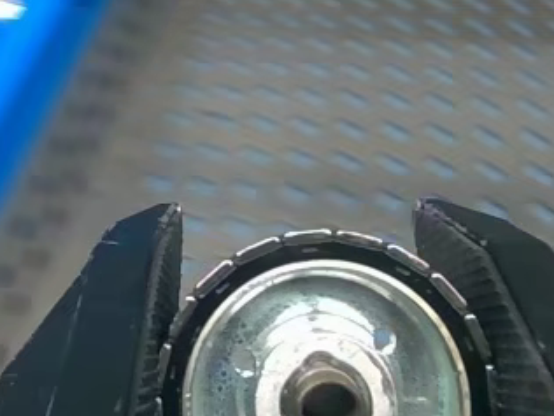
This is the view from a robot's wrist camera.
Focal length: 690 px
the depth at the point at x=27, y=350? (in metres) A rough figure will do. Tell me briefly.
It's 0.07 metres away.
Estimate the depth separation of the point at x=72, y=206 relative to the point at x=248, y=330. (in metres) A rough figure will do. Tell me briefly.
About 0.15 metres.
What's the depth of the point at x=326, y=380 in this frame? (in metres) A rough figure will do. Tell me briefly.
Roughly 0.07 metres from the viewpoint.
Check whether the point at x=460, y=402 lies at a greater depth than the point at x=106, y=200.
No
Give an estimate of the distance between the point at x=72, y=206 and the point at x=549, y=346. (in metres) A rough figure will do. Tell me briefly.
Around 0.19 metres.
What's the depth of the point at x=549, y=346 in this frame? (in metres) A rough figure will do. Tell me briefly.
0.07 metres.
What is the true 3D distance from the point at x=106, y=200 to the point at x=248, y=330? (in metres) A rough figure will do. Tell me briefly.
~0.17 metres
